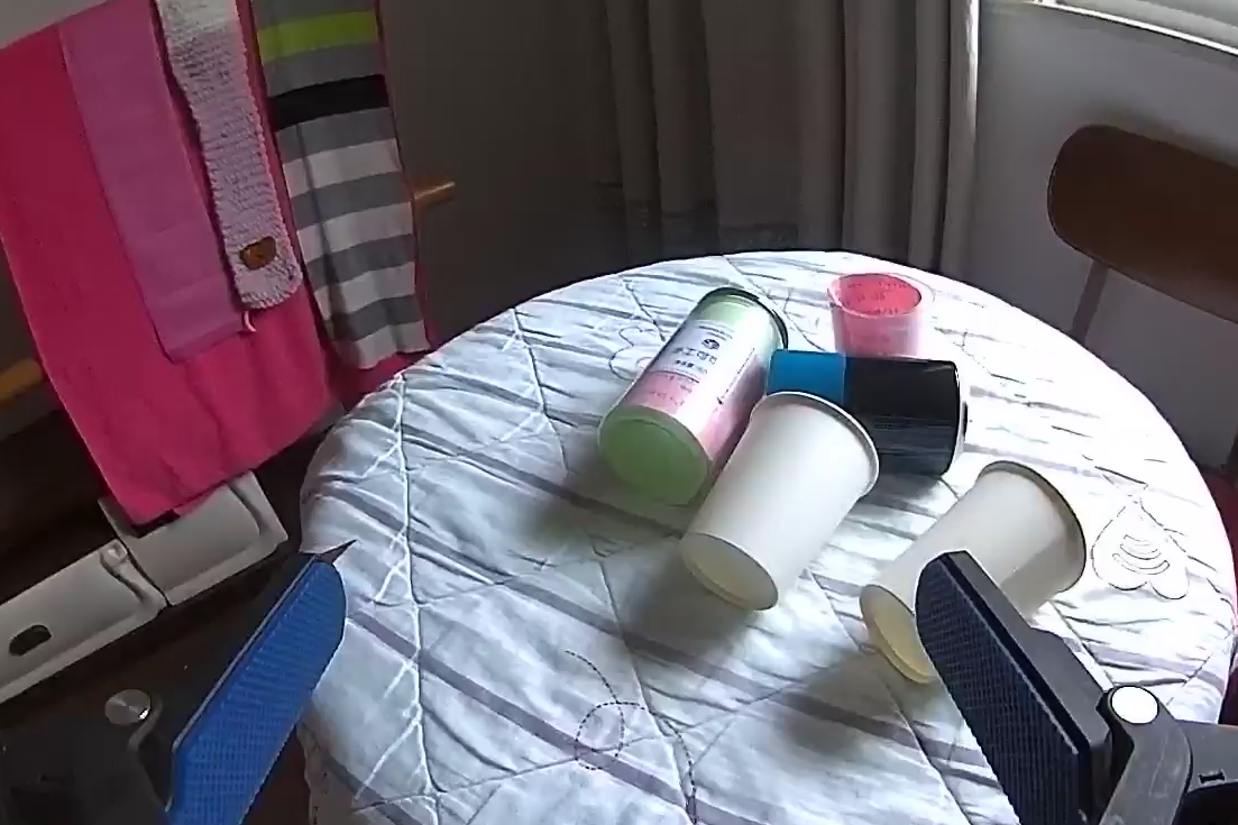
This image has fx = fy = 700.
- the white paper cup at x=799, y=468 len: 4in
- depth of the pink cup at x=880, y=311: 17in
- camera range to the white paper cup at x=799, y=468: 12in
